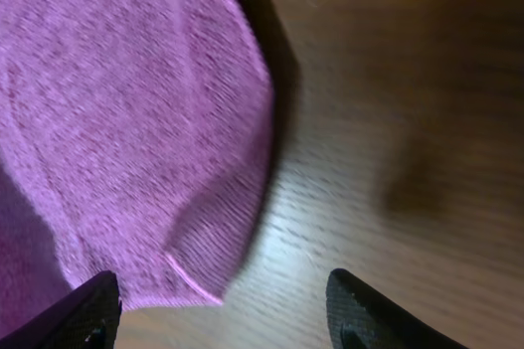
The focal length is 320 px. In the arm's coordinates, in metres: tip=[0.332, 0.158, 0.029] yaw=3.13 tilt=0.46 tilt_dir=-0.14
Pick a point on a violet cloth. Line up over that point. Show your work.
Violet cloth: at (87, 103)
Going straight down, the gripper lands at: (265, 229)
Offset right in the image ~ -0.089 m
Offset up in the image ~ 0.045 m
Image right, in the arm's axes = (cos(yaw), sin(yaw)) = (cos(3.13), sin(3.13)) = (-1.000, 0.012)
Image up, in the arm's axes = (-sin(yaw), cos(yaw)) = (-0.012, -1.000)
Move = offset right * image right + offset up * image up = -0.089 * (-1.000, 0.012) + 0.045 * (-0.012, -1.000) = (0.088, -0.046) m
Target = tip + move = (0.332, 0.158) + (0.088, -0.046) = (0.420, 0.112) m
Length of the move = sqrt(0.088**2 + (-0.046)**2) = 0.099 m
Lined up before moving (within 0.02 m)? 0.099 >= 0.02, so no
